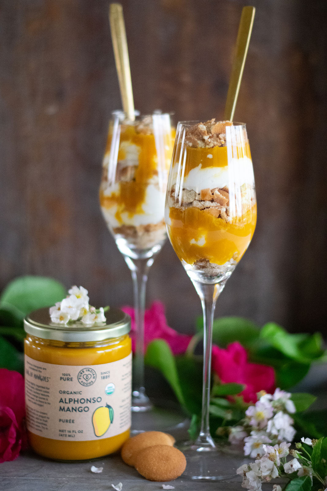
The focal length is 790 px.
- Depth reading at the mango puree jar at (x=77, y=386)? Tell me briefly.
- Around 23.5 inches.
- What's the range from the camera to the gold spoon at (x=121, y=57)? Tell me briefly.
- Somewhere near 27.5 inches.
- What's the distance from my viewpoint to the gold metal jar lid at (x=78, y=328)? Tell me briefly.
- Estimated at 23.6 inches.
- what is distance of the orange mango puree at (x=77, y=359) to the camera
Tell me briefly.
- 23.4 inches, roughly.
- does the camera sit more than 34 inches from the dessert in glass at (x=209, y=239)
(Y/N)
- N
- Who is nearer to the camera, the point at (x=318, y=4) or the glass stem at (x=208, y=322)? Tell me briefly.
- The glass stem at (x=208, y=322) sits closer.
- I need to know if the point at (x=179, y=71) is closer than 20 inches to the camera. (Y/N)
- N
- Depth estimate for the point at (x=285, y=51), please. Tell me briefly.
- Looks like 34.0 inches.
